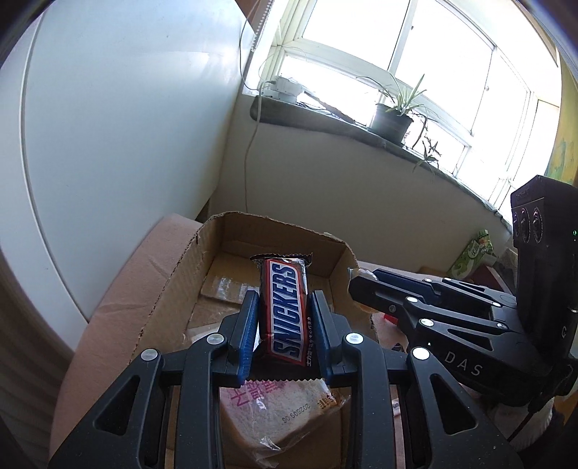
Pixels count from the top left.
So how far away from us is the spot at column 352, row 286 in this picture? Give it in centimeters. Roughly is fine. around 15 cm
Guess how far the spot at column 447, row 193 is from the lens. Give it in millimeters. around 707 mm
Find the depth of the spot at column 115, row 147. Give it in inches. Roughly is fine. around 6 in
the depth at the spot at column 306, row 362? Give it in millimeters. around 93 mm
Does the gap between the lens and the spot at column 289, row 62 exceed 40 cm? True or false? true
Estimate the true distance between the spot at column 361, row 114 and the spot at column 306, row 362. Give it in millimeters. around 1462 mm
